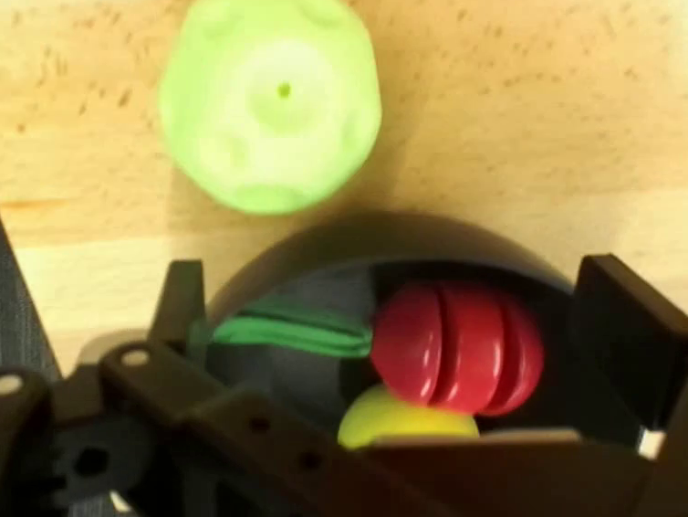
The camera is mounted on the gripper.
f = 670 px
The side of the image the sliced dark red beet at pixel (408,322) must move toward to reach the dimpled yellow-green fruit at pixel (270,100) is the left.
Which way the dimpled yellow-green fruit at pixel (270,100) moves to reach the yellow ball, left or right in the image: right.
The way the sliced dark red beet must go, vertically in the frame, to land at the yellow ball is down.
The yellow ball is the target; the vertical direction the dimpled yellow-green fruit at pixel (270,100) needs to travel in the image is down.
